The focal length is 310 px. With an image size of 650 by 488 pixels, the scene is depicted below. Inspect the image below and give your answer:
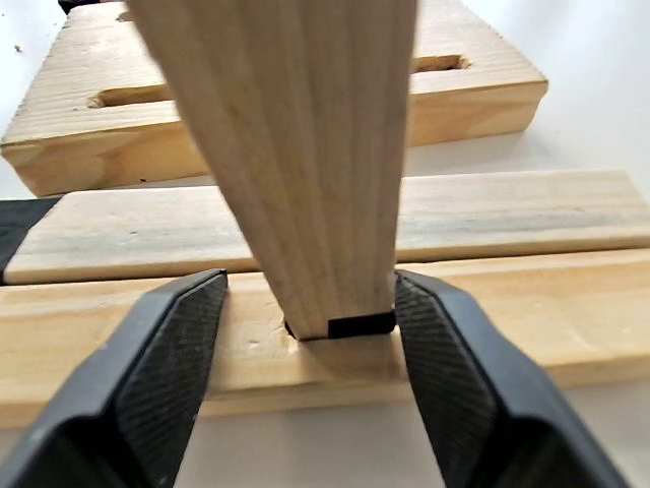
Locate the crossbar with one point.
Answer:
(296, 153)

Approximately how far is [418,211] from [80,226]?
4.81 inches

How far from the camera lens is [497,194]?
0.117 meters

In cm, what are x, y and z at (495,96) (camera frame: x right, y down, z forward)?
(8.4, -7.9, 14.8)

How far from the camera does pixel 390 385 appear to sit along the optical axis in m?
0.083

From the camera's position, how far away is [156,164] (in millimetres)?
142

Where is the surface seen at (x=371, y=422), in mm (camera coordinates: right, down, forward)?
(15, 47, 91)

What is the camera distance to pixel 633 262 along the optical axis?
0.329 feet

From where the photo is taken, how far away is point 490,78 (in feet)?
0.481

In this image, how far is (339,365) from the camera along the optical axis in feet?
0.273

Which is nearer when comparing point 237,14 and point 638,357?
point 237,14

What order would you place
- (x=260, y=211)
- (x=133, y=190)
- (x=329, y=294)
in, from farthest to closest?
(x=133, y=190) > (x=329, y=294) > (x=260, y=211)

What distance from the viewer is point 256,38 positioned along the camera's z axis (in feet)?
0.101

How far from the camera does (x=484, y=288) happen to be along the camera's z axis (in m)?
0.097

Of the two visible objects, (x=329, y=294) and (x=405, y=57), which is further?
(x=329, y=294)

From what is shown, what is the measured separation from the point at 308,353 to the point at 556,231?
3.69 inches

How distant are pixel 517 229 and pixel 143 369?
0.382 feet
